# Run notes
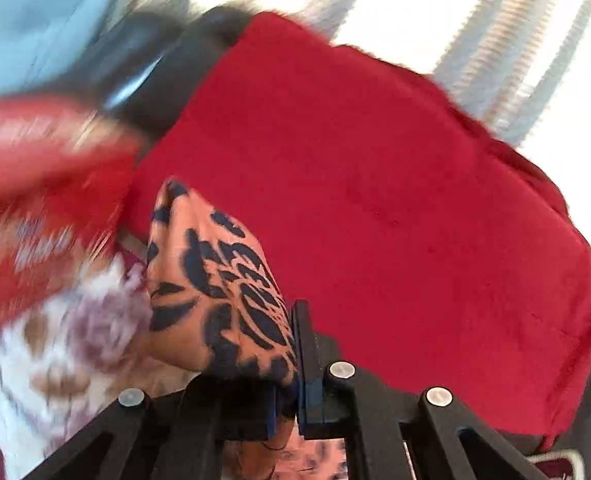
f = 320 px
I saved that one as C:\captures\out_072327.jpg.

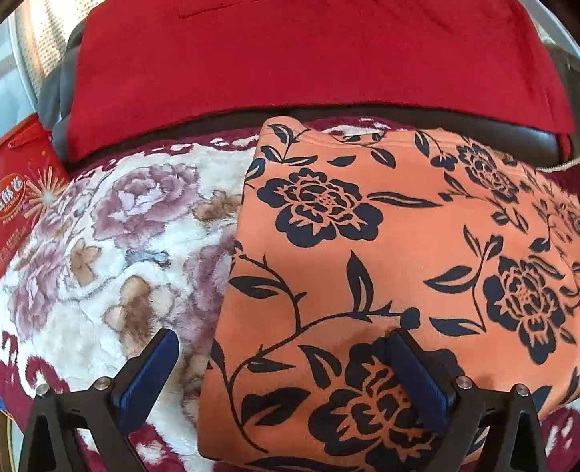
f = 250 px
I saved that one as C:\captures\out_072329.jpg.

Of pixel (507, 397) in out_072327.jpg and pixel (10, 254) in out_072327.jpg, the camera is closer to pixel (10, 254) in out_072327.jpg.
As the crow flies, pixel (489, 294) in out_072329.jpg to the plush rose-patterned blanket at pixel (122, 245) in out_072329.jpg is 0.311 metres.
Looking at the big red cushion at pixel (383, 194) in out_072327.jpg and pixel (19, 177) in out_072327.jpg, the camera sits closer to pixel (19, 177) in out_072327.jpg.
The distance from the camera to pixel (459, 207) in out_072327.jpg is 0.591 metres.
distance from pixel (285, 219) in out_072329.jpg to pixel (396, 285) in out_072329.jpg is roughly 0.082 metres
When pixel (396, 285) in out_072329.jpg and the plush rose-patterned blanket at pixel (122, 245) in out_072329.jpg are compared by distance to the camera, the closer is pixel (396, 285) in out_072329.jpg.
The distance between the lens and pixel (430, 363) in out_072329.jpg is 0.073 metres.
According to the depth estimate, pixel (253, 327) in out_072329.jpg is 0.122 metres from the camera.
